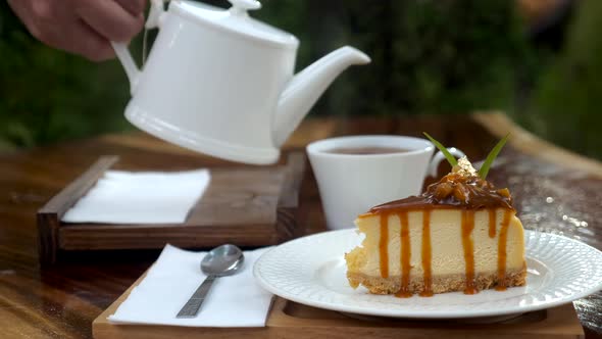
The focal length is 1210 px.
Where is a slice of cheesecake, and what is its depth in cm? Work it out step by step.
Position in the image: (441, 240)
Endpoints: (347, 258), (520, 224)
Size in the image = sqrt((520 - 347)^2 + (258 - 224)^2) = 176 px
Real size ≈ 10.5 cm
Distance = focal length * real size / size in the image = 1210 * 10.5 / 176 = 72.2 cm
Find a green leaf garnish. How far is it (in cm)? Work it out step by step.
Position in the image: (492, 157)
Endpoints: (480, 176), (508, 133)
Size in the image = sqrt((508 - 480)^2 + (176 - 133)^2) = 51 px
Real size ≈ 3.2 cm
Distance = focal length * real size / size in the image = 1210 * 3.2 / 51 = 75.9 cm
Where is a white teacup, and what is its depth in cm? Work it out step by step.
Position in the image: (368, 173)
Endpoints: (317, 185), (462, 152)
Size in the image = sqrt((462 - 317)^2 + (185 - 152)^2) = 149 px
Real size ≈ 10.5 cm
Distance = focal length * real size / size in the image = 1210 * 10.5 / 149 = 85.3 cm
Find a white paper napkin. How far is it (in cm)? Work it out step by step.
Position in the image: (184, 282)
Endpoints: (129, 296), (269, 294)
Size in the image = sqrt((269 - 129)^2 + (296 - 294)^2) = 140 px
Real size ≈ 8.3 cm
Distance = focal length * real size / size in the image = 1210 * 8.3 / 140 = 71.7 cm
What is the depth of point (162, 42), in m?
0.850
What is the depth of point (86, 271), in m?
0.808
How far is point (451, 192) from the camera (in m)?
0.721
